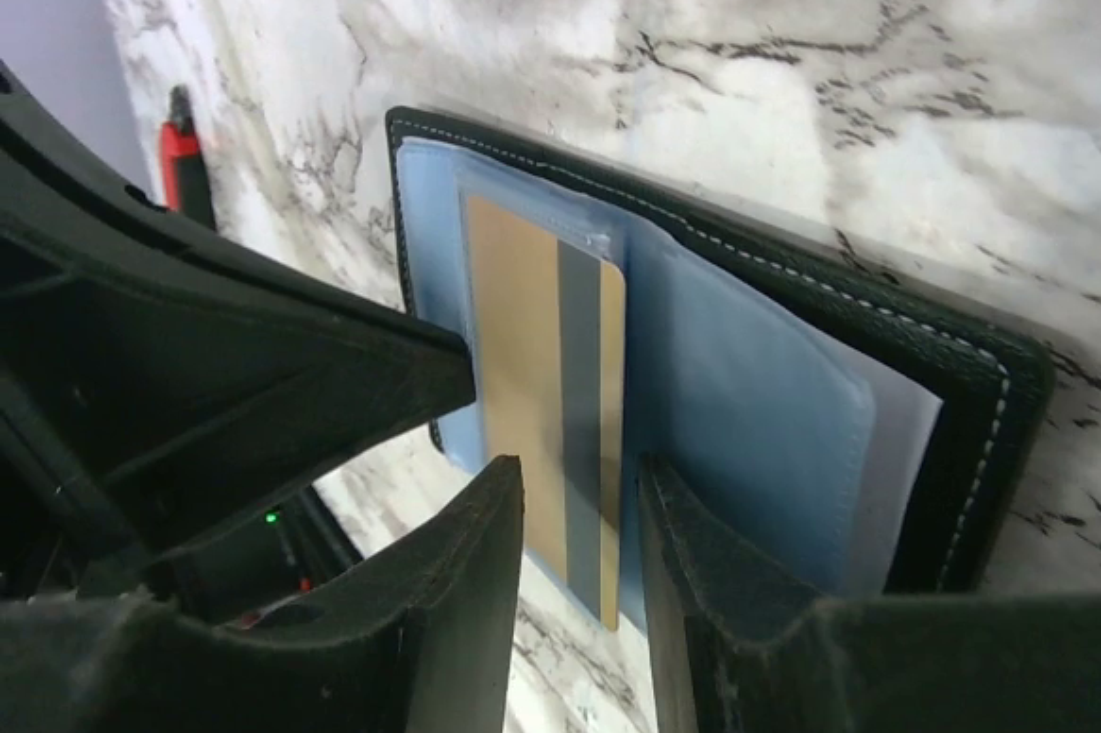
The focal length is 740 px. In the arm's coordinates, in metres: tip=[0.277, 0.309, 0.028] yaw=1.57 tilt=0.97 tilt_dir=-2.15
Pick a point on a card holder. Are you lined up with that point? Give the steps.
Card holder: at (988, 380)
Where the gripper would land, going straight down: (590, 464)
Gap right in the picture ≈ 0.071 m
Gap up in the picture ≈ 0.040 m
Picture right, in the arm's axes = (cos(yaw), sin(yaw)) = (cos(1.57), sin(1.57)) = (0.001, 1.000)
Picture up, in the arm's axes = (-sin(yaw), cos(yaw)) = (-1.000, 0.001)
Move = gap right × picture right + gap up × picture up = 0.071 × (0.001, 1.000) + 0.040 × (-1.000, 0.001) = (-0.040, 0.071) m
New position = tip + move = (0.277, 0.309) + (-0.040, 0.071) = (0.237, 0.380) m
Distance to move = √((-0.040)² + 0.071²) = 0.081 m
Lined up (within 0.02 m)? 0.081 ≥ 0.02, so no
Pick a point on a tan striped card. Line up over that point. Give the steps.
Tan striped card: at (548, 299)
Where the gripper would land, going straight down: (590, 464)
Gap right in the picture ≈ -0.010 m
Gap up in the picture ≈ 0.033 m
Picture right, in the arm's axes = (cos(yaw), sin(yaw)) = (cos(1.57), sin(1.57)) = (0.001, 1.000)
Picture up, in the arm's axes = (-sin(yaw), cos(yaw)) = (-1.000, 0.001)
Move = gap right × picture right + gap up × picture up = -0.010 × (0.001, 1.000) + 0.033 × (-1.000, 0.001) = (-0.033, -0.010) m
New position = tip + move = (0.277, 0.309) + (-0.033, -0.010) = (0.244, 0.299) m
Distance to move = √((-0.033)² + (-0.010)²) = 0.034 m
Lined up to begin with (within 0.02 m)? 0.034 ≥ 0.02, so no
